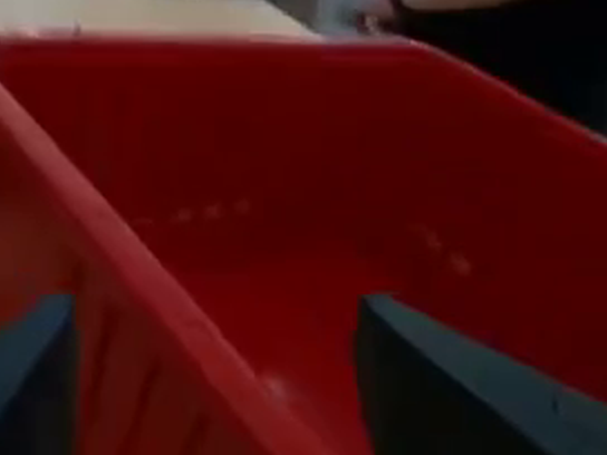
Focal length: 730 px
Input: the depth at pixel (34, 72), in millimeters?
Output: It's about 400 millimeters away.
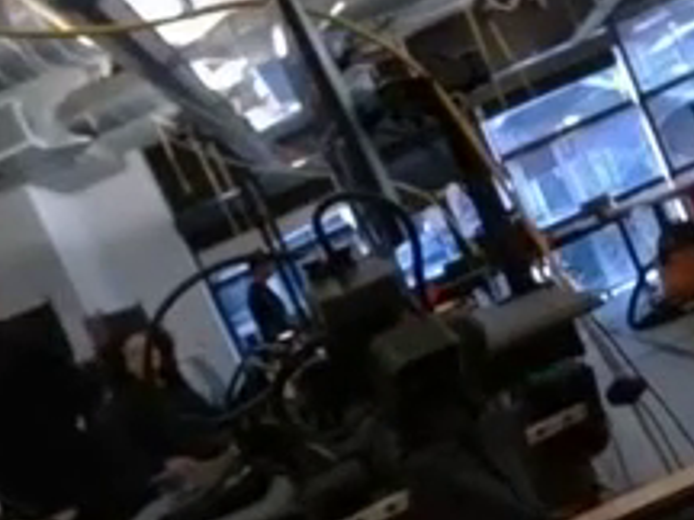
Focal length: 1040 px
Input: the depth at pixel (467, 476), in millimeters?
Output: It's about 563 millimeters away.
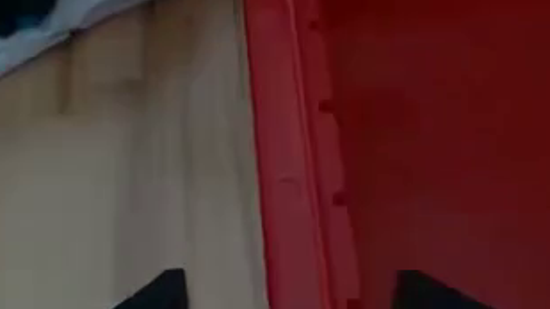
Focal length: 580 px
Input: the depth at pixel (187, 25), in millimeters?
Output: It's about 445 millimeters away.
